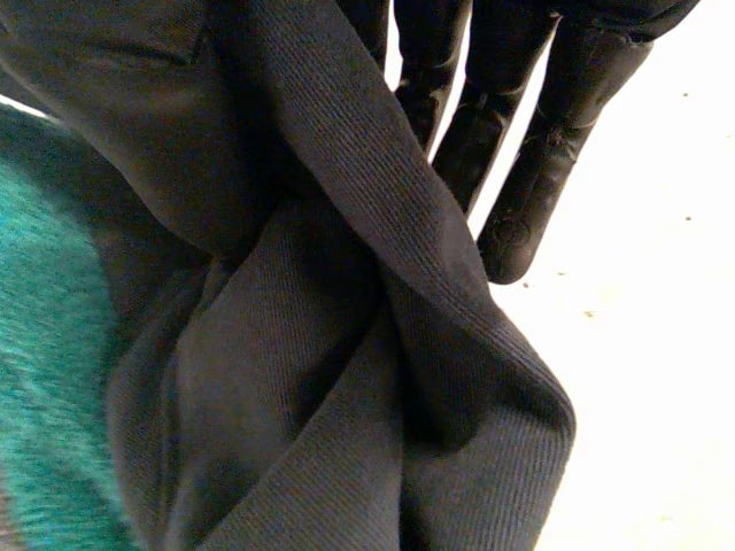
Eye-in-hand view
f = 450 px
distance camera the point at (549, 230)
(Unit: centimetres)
50.6 cm

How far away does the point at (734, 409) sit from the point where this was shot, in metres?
0.451 m

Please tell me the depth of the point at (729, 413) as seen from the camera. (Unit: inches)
17.8 in

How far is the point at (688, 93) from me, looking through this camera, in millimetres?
475 mm

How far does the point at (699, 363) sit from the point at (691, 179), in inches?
7.6 in

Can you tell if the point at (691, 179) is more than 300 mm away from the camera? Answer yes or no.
yes

